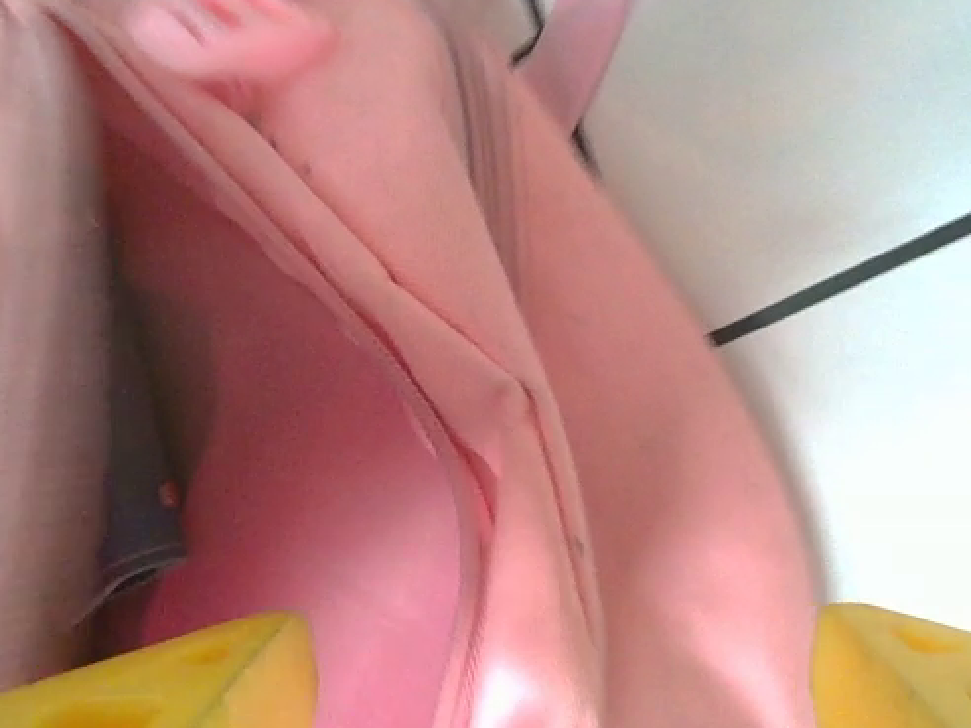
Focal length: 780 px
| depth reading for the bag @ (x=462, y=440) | 139 millimeters |
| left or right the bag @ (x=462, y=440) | left |
